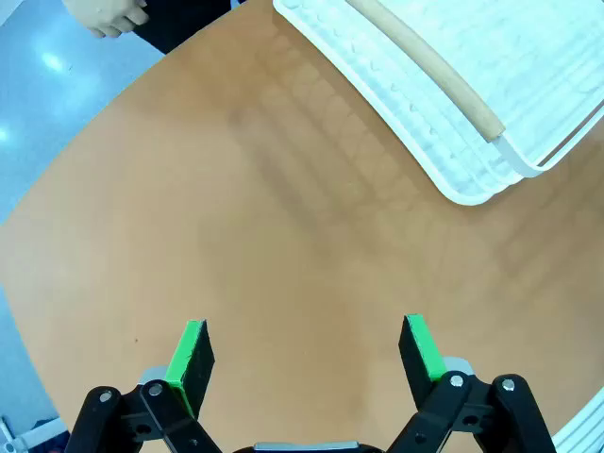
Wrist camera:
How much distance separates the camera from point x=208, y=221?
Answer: 30.6 cm.
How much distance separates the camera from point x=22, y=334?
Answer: 32.0 cm.
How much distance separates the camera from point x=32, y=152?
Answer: 117.2 cm.
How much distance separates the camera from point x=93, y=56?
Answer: 119.0 cm.
